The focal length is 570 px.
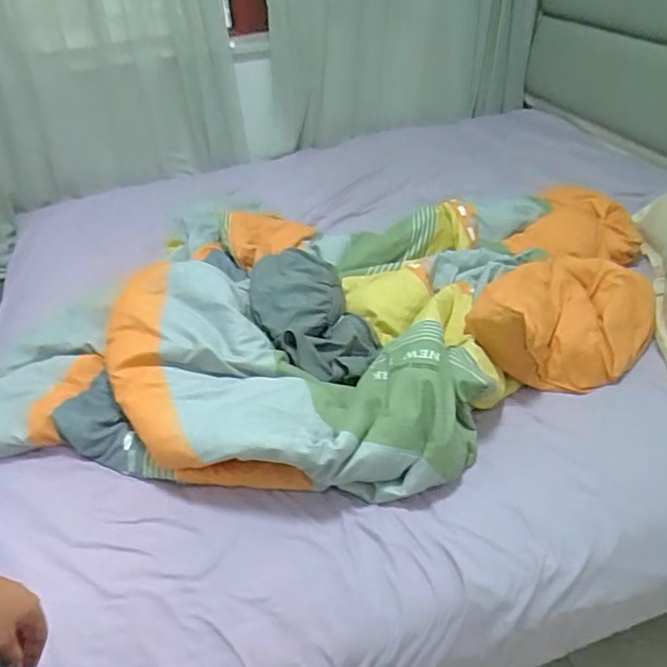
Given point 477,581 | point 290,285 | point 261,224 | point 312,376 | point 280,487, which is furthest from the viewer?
point 261,224

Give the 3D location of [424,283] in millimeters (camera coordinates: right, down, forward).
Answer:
(203, -111, 1288)

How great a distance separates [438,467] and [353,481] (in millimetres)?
140

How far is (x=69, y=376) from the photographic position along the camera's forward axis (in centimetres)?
114.1

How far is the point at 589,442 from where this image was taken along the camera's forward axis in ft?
3.352

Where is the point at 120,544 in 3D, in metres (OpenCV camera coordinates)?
(-0.336, 0.332, 0.883)

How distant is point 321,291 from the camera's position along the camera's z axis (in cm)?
121.8

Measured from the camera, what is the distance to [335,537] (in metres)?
0.888

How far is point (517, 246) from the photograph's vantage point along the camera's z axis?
4.755 feet

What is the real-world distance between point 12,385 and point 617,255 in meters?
1.407

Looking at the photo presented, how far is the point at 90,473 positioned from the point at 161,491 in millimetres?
147

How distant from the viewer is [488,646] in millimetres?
844

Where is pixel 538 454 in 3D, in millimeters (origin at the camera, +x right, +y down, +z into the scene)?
(360, 214, 1013)

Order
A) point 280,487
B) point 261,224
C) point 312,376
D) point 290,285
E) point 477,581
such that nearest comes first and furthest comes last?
point 477,581
point 280,487
point 312,376
point 290,285
point 261,224

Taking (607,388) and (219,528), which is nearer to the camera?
(219,528)

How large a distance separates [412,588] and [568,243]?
0.977 metres

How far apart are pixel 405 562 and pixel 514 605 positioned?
0.548 ft

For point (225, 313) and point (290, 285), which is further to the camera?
point (290, 285)

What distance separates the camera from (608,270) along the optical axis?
1.228 metres

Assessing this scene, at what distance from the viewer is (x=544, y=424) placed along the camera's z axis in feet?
3.490

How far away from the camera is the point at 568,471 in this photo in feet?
3.220

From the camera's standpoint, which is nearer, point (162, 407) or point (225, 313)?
point (162, 407)

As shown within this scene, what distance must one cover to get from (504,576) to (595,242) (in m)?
0.946
